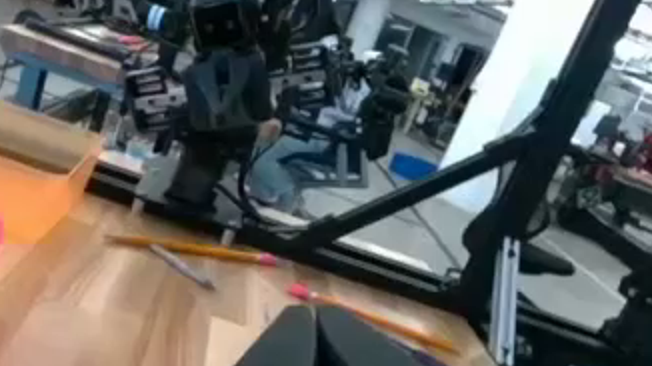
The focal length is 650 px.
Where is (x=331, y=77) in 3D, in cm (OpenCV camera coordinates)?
(0.3, -9.5, 59.7)

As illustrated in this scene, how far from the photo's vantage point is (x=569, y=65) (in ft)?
2.458

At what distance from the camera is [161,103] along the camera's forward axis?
0.699 meters

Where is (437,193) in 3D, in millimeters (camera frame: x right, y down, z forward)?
(125, 13, 759)

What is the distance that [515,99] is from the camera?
477.6cm

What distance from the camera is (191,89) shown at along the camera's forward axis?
0.579 meters

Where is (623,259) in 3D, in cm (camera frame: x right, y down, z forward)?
(40.3, 10.5, 91.9)

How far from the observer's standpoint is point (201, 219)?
2.379 ft

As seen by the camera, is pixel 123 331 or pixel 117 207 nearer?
pixel 123 331

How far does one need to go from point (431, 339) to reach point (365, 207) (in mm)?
169

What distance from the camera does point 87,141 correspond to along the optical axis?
0.710 m

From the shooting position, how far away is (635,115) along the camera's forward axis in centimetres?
440.8

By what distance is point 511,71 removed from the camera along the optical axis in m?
4.787

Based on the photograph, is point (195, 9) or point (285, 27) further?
point (285, 27)

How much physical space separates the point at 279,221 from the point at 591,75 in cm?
38.1

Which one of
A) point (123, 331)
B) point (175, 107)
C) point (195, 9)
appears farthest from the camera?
point (175, 107)

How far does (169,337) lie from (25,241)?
6.58 inches

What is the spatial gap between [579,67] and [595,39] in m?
0.032

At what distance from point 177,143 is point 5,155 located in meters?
0.203

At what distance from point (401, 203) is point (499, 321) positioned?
0.173 metres

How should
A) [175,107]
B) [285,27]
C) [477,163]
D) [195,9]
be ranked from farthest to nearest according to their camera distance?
[477,163], [175,107], [285,27], [195,9]

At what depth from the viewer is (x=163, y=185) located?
74.8 cm

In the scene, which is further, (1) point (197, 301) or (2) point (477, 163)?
(2) point (477, 163)
